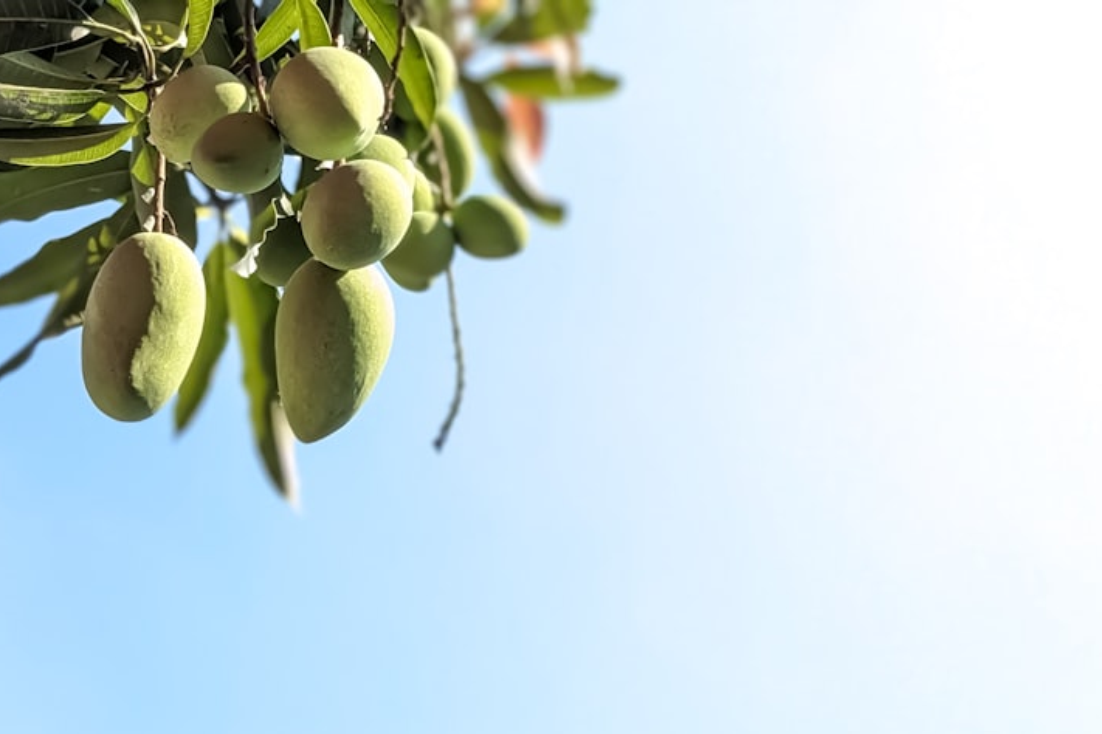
<question>Depth to the unripe mango seen at (141,325), please. (Unit: cm) Round it. Number only.</question>
<answer>92</answer>
<question>Give an estimate of the overall length of the unripe mango seen at (141,325). (Unit: cm) Round it. Number only.</question>
<answer>8</answer>
